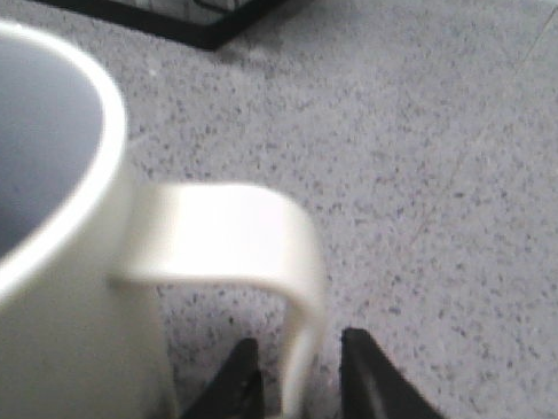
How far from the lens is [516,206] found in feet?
0.65

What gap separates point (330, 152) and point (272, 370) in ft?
0.34

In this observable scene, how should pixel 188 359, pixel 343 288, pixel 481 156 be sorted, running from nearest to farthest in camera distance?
pixel 188 359 → pixel 343 288 → pixel 481 156

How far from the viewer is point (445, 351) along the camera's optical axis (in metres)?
0.15

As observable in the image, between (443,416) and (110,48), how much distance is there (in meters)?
0.26

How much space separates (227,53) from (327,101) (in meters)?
0.07

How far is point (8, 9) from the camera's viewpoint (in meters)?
0.32

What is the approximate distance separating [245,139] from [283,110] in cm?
2.6

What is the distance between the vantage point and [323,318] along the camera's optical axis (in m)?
0.07

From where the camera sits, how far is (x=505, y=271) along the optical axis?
17.3 centimetres

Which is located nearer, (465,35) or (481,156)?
(481,156)

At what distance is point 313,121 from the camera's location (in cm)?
23.5

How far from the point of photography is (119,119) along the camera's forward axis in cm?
5.7

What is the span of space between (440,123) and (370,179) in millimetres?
51

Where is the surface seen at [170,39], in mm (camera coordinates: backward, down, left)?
(-293, -87, 56)

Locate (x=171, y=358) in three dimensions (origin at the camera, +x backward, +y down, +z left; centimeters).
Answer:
(-14.4, 3.8, 2.7)

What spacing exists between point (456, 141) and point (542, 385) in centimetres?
11.1

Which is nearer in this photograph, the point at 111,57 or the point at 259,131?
the point at 259,131

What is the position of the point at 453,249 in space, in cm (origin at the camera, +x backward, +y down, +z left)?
(-18.0, 1.3, -5.7)

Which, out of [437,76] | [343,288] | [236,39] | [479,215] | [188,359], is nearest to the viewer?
[188,359]

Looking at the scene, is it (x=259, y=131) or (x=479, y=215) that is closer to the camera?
(x=479, y=215)

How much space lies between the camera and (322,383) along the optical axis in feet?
0.45

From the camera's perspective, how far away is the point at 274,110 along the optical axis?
0.789 ft
